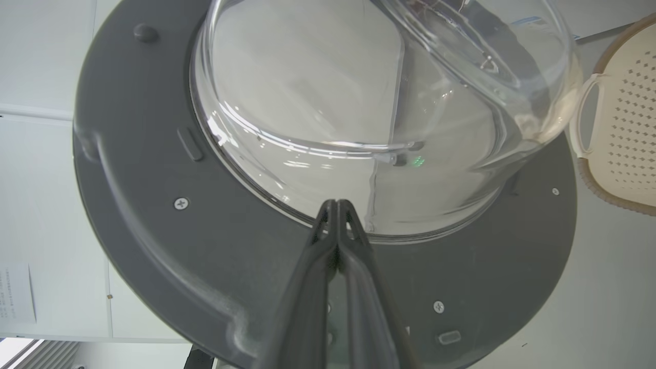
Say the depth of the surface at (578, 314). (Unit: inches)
16.2 inches
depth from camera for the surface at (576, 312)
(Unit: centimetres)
41.5 centimetres
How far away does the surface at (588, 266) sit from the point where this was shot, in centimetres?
41.8 centimetres
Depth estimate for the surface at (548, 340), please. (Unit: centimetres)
43.7 centimetres
